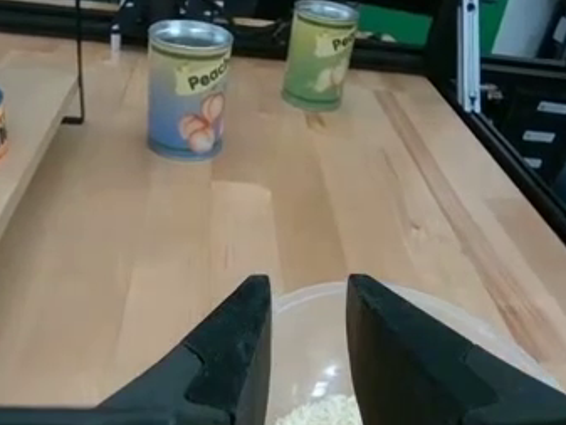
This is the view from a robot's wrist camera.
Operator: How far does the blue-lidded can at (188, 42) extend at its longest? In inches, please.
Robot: 4.5 in
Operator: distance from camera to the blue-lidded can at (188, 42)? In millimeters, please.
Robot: 445 mm
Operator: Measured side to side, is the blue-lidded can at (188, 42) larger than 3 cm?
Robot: yes
